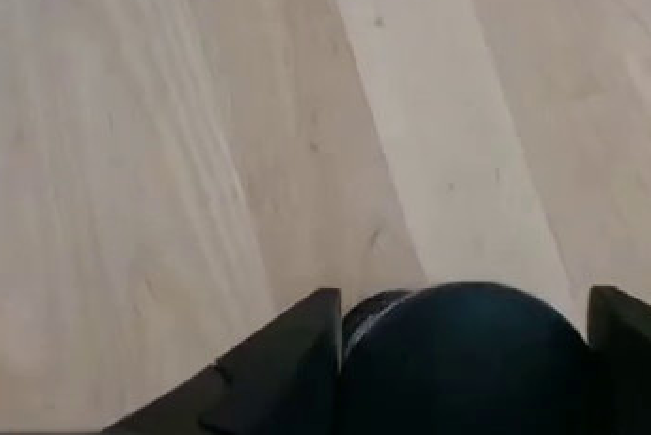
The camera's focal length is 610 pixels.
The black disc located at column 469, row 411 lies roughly 2 centimeters from the fingertips.
